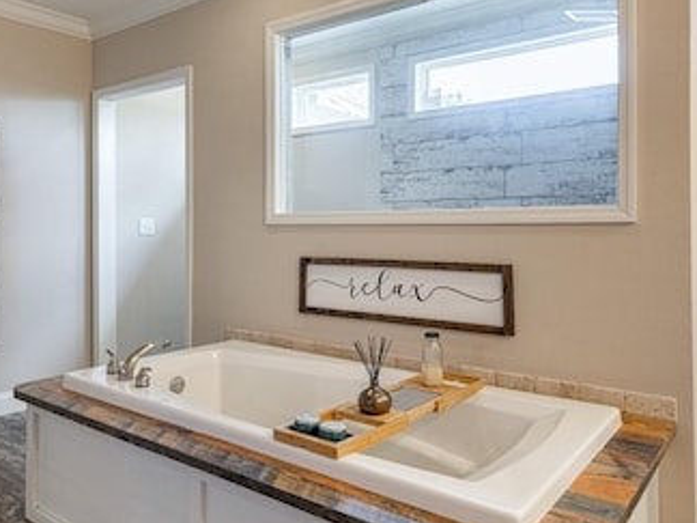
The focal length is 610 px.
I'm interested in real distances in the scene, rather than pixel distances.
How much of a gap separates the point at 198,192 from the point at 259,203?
48 cm

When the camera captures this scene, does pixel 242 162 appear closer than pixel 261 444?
No

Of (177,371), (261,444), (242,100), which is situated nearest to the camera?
(261,444)

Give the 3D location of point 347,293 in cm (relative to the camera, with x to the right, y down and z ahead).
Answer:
(-1, 14, 275)

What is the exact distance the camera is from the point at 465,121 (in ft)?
10.5

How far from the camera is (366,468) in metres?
1.53

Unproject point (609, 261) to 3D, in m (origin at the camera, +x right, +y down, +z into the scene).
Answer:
(0.89, -0.01, 2.09)

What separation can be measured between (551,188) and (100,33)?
122 inches

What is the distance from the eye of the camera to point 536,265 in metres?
2.24

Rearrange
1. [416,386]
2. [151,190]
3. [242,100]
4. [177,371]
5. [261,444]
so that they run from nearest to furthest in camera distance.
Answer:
1. [261,444]
2. [416,386]
3. [177,371]
4. [242,100]
5. [151,190]

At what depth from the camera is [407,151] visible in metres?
3.31

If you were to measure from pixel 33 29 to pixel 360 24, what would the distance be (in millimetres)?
2232

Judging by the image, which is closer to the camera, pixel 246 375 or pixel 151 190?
pixel 246 375

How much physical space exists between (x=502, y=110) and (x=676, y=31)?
113cm

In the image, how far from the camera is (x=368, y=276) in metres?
2.69

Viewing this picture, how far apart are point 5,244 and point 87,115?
1014mm

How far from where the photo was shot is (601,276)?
2114mm

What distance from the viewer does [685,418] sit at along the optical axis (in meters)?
2.00

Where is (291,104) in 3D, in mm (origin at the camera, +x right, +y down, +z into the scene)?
(-299, -822, 3096)

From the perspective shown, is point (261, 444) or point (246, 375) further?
point (246, 375)

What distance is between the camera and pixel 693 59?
198 centimetres

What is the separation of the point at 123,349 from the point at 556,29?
3459 mm

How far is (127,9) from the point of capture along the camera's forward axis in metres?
3.65
